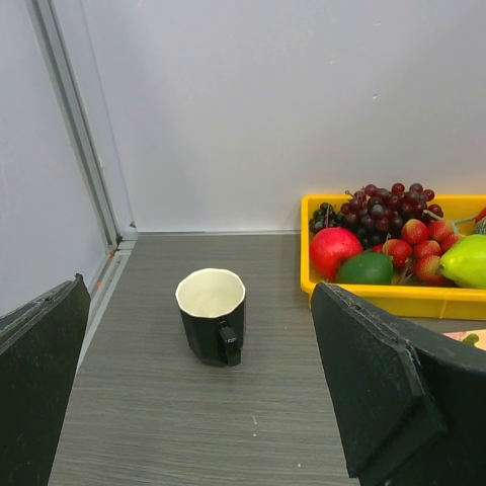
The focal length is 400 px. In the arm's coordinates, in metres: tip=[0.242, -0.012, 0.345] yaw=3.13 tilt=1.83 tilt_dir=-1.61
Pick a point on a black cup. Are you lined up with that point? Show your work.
Black cup: pixel (212, 296)
Spot straight below the gripper: below the picture
Error right in the picture: about -0.018 m
Error up in the picture: about 0.270 m
Picture right, in the arm's axes = (cos(yaw), sin(yaw)) = (cos(3.13), sin(3.13)) = (-1.000, 0.012)
Picture up, in the arm's axes = (-sin(yaw), cos(yaw)) = (-0.012, -1.000)
Move = error right * picture right + error up * picture up = -0.018 * (-1.000, 0.012) + 0.270 * (-0.012, -1.000) = (0.015, -0.270) m
Target = tip + move = (0.242, -0.012) + (0.015, -0.270) = (0.257, -0.282) m
Distance to move = sqrt(0.015^2 + (-0.270)^2) = 0.270 m
Lined up (within 0.02 m)? 0.270 >= 0.02, so no
